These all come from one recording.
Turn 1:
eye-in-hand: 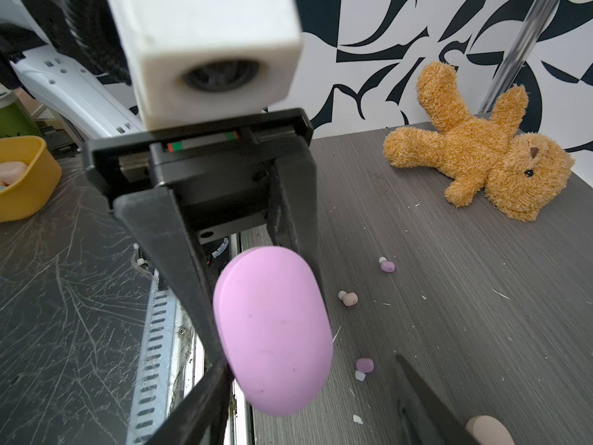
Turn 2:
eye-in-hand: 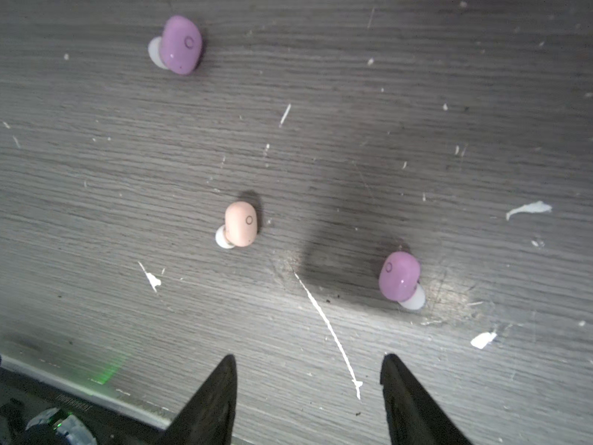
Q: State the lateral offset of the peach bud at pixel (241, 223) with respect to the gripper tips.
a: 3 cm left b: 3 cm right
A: a
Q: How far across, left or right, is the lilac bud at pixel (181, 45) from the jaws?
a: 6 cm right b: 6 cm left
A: b
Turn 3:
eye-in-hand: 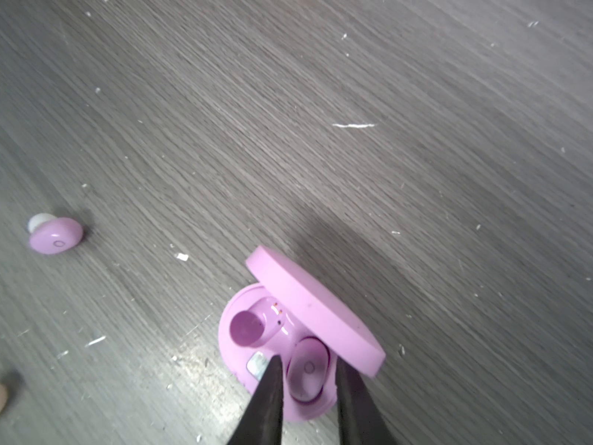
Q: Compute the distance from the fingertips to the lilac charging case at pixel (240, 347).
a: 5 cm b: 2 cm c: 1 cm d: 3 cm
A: d
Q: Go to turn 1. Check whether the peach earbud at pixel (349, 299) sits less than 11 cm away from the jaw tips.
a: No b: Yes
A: a
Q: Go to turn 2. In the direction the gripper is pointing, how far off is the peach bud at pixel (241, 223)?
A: 5 cm
